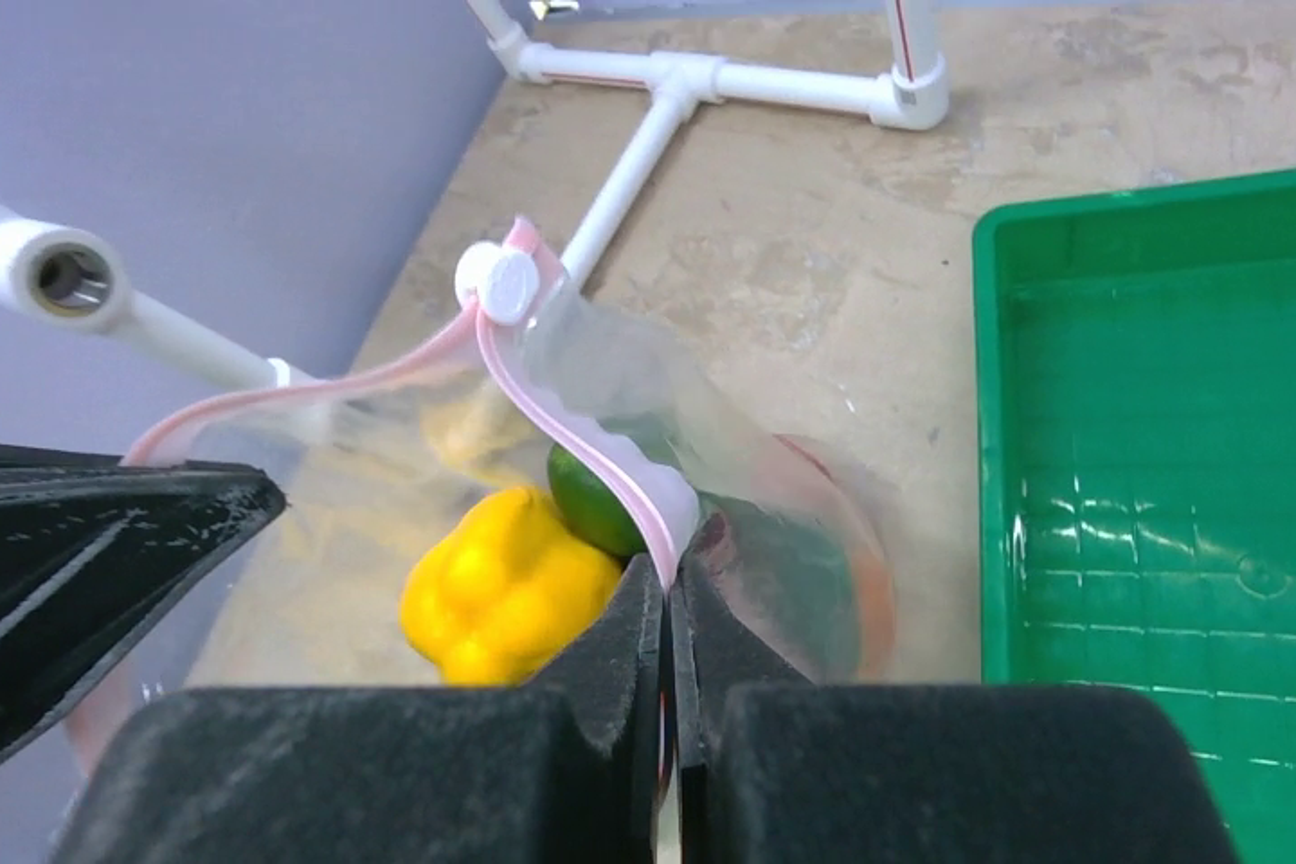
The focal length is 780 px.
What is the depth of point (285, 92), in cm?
58.6
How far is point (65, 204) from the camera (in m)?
0.487
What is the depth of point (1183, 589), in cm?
37.1
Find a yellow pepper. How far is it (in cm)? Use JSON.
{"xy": [508, 593], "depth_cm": 23.9}
